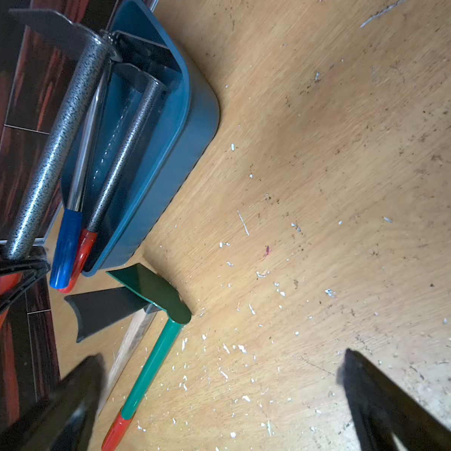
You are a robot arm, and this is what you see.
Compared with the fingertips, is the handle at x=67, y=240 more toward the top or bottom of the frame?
top
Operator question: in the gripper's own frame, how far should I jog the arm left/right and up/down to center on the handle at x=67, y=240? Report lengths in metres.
left by 0.222m; down by 0.099m
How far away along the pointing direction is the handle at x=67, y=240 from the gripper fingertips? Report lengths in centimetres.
25.8cm
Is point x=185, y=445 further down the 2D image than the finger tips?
yes
